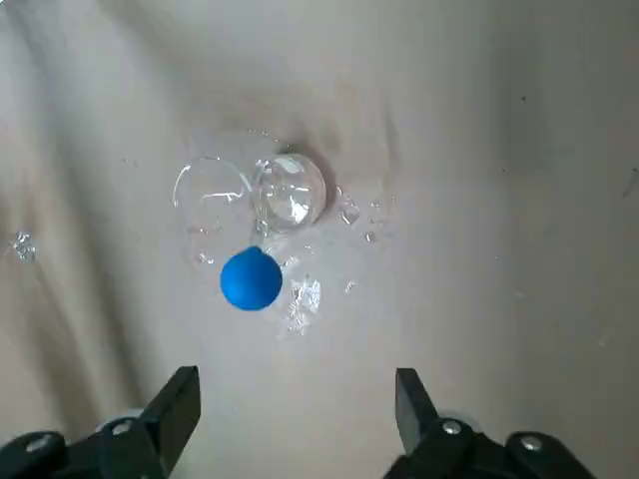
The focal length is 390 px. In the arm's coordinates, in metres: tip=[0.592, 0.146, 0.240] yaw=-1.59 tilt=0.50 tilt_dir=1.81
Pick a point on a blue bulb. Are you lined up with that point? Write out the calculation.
Blue bulb: at (252, 274)
Going straight down, the gripper lands at: (431, 244)
Offset right in the image ≈ -0.051 m
Offset up in the image ≈ 0.023 m (measured in the arm's xy plane; from this camera angle, the point appears below the landing spot)
Image right, in the arm's axes = (cos(yaw), sin(yaw)) = (cos(-1.59), sin(-1.59)) = (-0.019, -1.000)
Image up, in the arm's axes = (-sin(yaw), cos(yaw)) = (1.000, -0.019)
Move = offset right × image right + offset up × image up = -0.051 × (-0.019, -1.000) + 0.023 × (1.000, -0.019) = (0.024, 0.051) m
New position = tip + move = (0.592, 0.146) + (0.024, 0.051) = (0.616, 0.197) m
Distance to move = √(0.024² + 0.051²) = 0.056 m
Lined up (within 0.02 m)? 0.056 ≥ 0.02, so no
